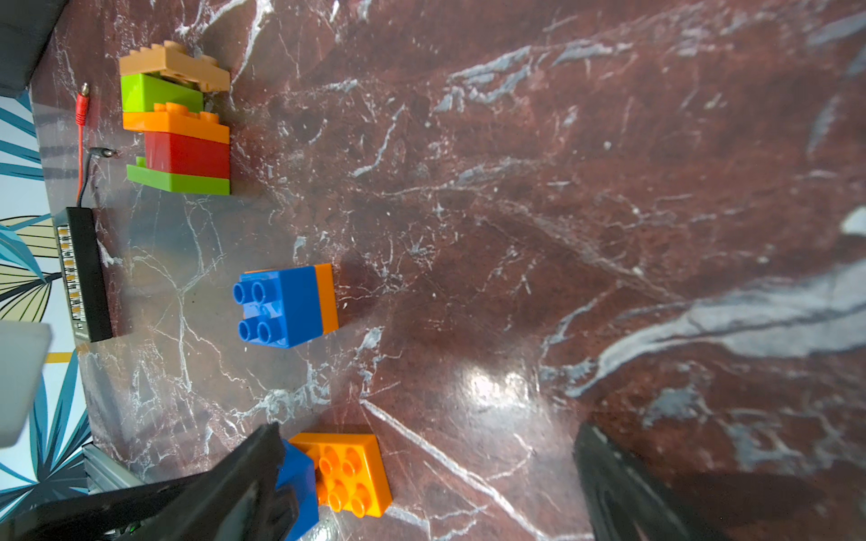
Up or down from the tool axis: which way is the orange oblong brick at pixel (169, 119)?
Move the gripper up.
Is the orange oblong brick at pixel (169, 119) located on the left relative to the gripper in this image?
yes
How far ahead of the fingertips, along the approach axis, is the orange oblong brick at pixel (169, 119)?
Around 11.2 centimeters to go.
